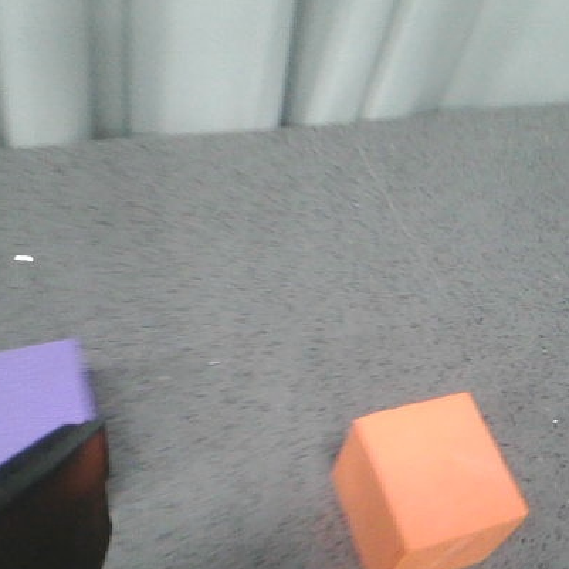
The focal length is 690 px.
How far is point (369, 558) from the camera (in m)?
0.318
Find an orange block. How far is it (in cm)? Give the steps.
Location: (430, 498)
Opposite edges: (400, 407), (455, 568)
Apparent size = √((455 - 400)² + (568 - 407)²) = 170 px
True size ≈ 7.8 cm
Distance from the camera = focal length × true size / apparent size = 690 × 7.8 / 170 = 31.7 cm
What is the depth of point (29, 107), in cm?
44.8
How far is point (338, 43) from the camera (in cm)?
49.7
